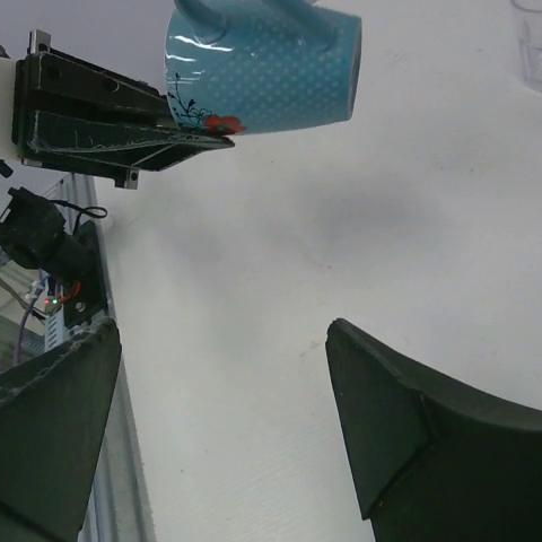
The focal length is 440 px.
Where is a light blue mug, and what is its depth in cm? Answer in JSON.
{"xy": [254, 67], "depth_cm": 24.1}
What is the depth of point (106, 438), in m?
0.463
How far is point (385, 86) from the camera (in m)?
0.528
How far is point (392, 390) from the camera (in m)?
0.092
